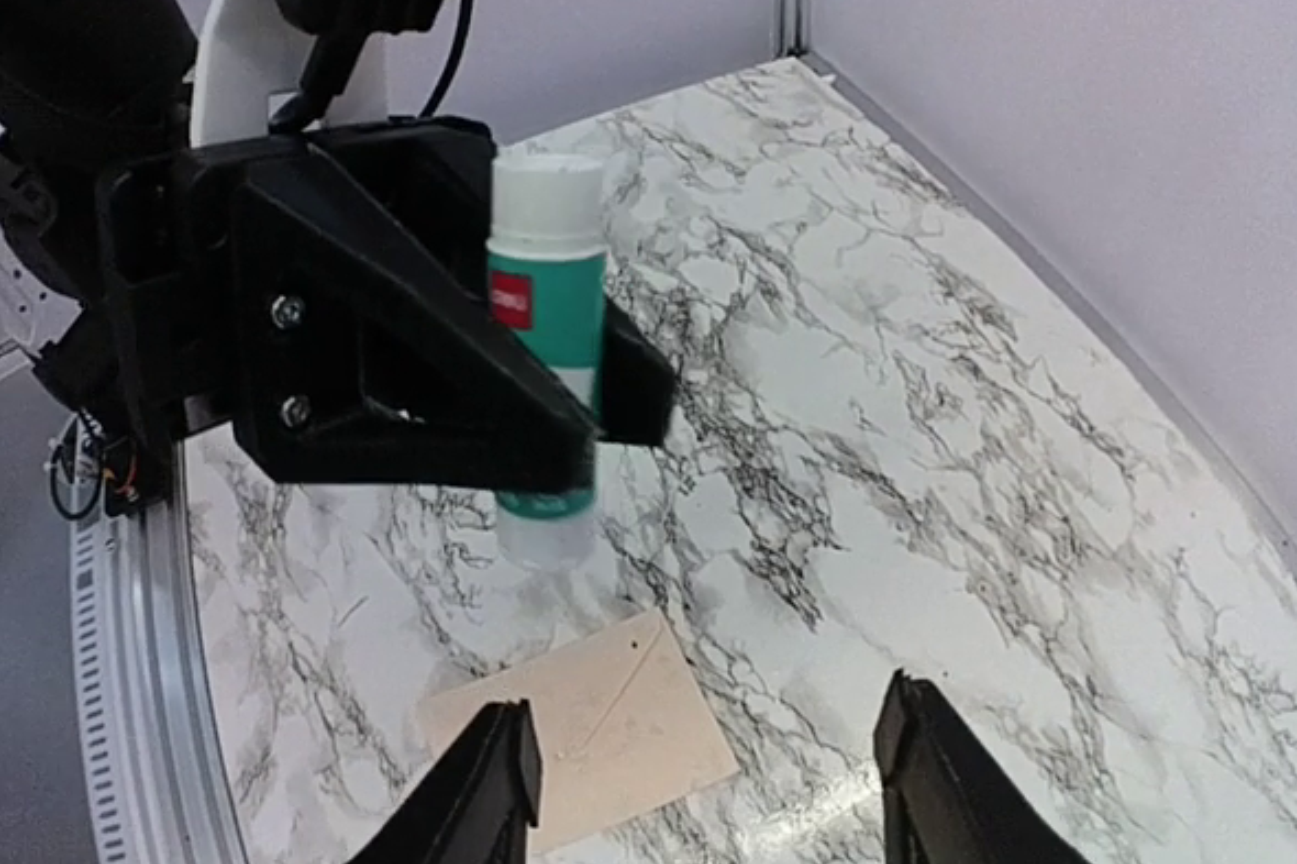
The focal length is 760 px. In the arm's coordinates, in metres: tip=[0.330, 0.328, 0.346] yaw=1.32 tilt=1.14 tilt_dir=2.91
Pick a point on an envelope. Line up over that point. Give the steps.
Envelope: pixel (634, 741)
Where the gripper would land: (712, 841)
Gap right in the image: about -0.043 m
Gap up in the image: about 0.058 m
Image right, in the arm's axes = (cos(yaw), sin(yaw)) = (cos(1.32), sin(1.32)) = (0.248, 0.969)
Image up, in the arm's axes = (-sin(yaw), cos(yaw)) = (-0.969, 0.248)
Move = gap right * image right + gap up * image up = -0.043 * (0.248, 0.969) + 0.058 * (-0.969, 0.248) = (-0.067, -0.027) m
New position = tip + move = (0.330, 0.328) + (-0.067, -0.027) = (0.263, 0.301) m
Distance to move = sqrt((-0.067)^2 + (-0.027)^2) = 0.072 m
Lined up before moving (within 0.02 m)? 0.072 >= 0.02, so no
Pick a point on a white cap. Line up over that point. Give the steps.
White cap: pixel (546, 192)
Where the gripper would land: (712, 841)
Gap right in the image: about -0.020 m
Gap up in the image: about 0.070 m
Image right, in the arm's axes = (cos(yaw), sin(yaw)) = (cos(1.32), sin(1.32)) = (0.248, 0.969)
Image up, in the arm's axes = (-sin(yaw), cos(yaw)) = (-0.969, 0.248)
Move = gap right * image right + gap up * image up = -0.020 * (0.248, 0.969) + 0.070 * (-0.969, 0.248) = (-0.073, -0.002) m
New position = tip + move = (0.330, 0.328) + (-0.073, -0.002) = (0.257, 0.326) m
Distance to move = sqrt((-0.073)^2 + (-0.002)^2) = 0.073 m
Lined up before moving (within 0.02 m)? 0.073 >= 0.02, so no
